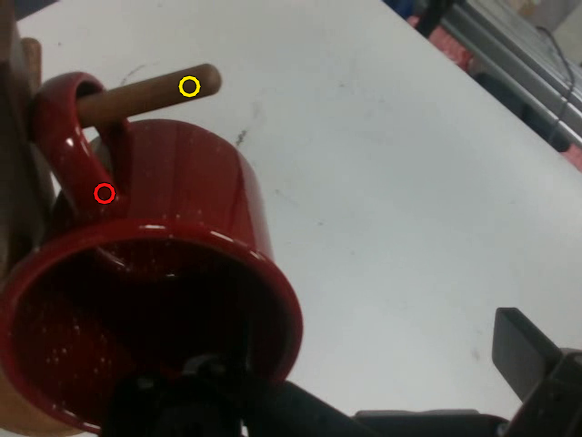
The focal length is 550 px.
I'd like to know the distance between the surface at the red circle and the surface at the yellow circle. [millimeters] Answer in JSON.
{"estimate_mm": 43}
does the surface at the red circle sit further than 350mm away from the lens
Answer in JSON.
{"estimate": false}
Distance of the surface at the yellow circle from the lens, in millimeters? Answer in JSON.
{"estimate_mm": 162}
